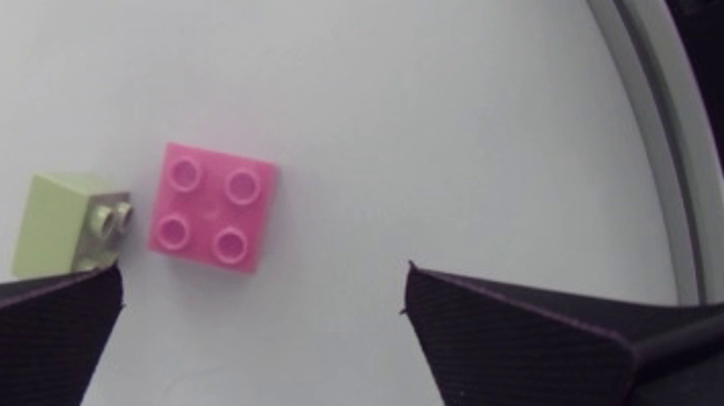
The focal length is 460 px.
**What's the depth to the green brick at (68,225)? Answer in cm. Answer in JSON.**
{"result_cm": 10.3}

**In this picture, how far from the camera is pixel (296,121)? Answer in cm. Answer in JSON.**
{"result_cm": 14.0}

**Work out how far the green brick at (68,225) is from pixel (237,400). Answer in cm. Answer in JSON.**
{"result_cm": 8.1}

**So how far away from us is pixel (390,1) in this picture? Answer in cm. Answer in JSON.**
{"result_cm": 14.2}

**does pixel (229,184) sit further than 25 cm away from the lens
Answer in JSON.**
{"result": false}

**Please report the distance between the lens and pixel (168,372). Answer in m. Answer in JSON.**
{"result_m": 0.139}

